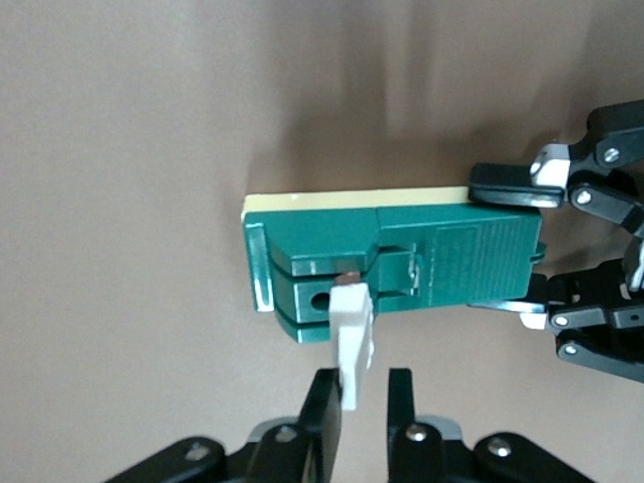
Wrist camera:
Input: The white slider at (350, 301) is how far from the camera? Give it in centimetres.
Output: It's about 16.2cm away.
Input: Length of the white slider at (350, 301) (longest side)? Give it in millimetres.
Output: About 41mm.
